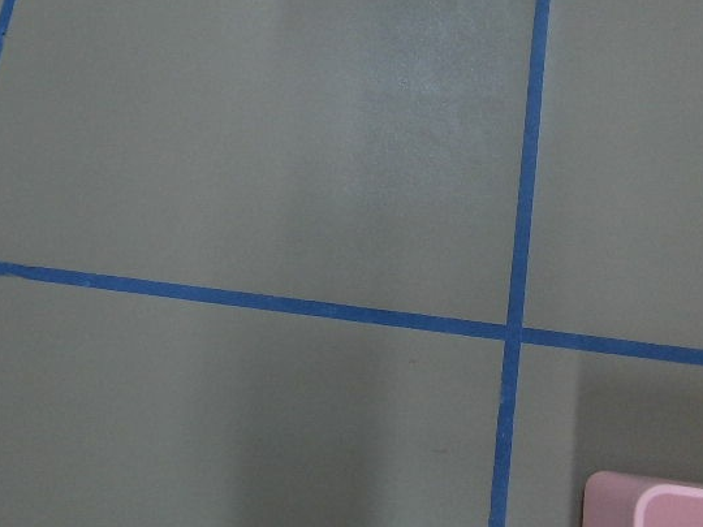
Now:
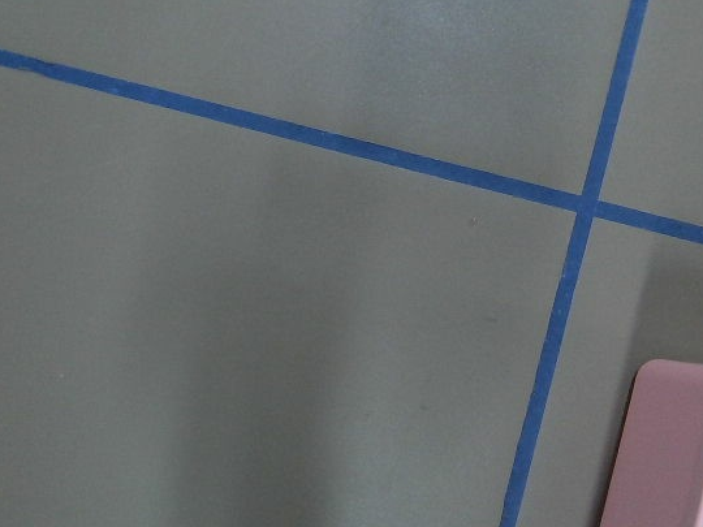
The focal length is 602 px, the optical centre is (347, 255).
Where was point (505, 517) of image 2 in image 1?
out of view
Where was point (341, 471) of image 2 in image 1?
out of view
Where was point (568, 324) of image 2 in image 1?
[513, 447]
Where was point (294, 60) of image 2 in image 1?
[239, 238]
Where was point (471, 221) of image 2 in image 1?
[411, 361]
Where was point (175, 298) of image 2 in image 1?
[151, 466]
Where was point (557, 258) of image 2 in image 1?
[494, 385]
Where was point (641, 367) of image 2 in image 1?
[587, 480]
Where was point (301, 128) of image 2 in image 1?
[250, 295]
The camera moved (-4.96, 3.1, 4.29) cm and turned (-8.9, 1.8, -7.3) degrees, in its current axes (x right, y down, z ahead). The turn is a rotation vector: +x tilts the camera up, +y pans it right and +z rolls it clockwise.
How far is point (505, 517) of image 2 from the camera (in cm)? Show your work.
In image 1: out of view, so can't triangulate
Depth by eye ≈ 34.9 cm
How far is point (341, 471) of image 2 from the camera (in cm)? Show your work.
In image 1: out of view, so can't triangulate
Depth by eye ≈ 35.2 cm
